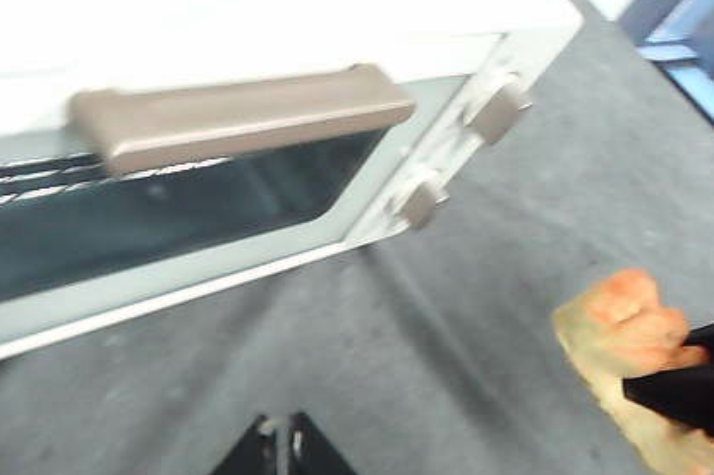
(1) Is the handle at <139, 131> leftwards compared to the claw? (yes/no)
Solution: yes
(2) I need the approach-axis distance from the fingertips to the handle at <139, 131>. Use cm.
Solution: 11.4 cm
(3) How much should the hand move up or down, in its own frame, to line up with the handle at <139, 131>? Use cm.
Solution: 2.4 cm up
